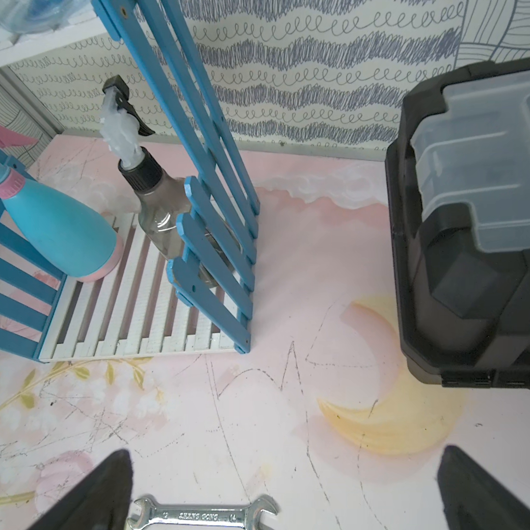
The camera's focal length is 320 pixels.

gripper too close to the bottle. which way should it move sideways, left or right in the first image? right
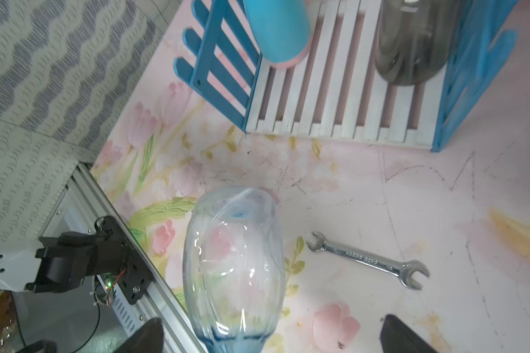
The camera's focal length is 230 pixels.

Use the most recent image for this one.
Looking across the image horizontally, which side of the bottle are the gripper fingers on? left
